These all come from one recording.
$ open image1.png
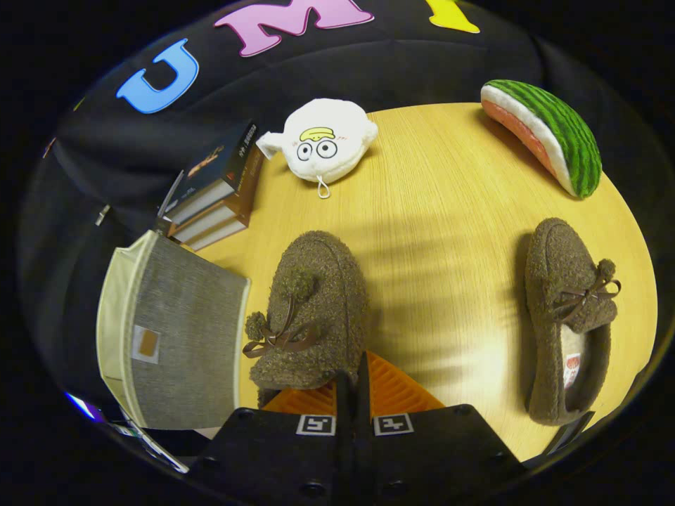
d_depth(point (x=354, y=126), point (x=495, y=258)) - 88mm.
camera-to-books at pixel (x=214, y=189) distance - 312mm.
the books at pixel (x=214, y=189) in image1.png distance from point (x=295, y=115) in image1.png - 199mm.
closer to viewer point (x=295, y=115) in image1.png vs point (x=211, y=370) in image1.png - Point (x=211, y=370) in image1.png.
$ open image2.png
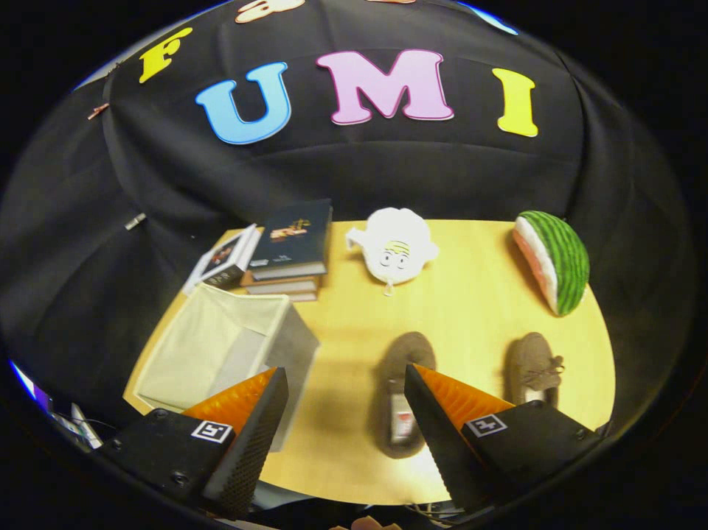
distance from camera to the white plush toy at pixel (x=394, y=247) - 483mm.
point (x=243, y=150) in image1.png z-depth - 378mm.
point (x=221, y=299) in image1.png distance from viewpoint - 277mm.
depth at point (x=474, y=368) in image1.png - 175mm.
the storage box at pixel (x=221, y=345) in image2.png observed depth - 431mm.
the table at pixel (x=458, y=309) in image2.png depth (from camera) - 450mm.
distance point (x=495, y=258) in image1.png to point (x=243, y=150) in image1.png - 458mm.
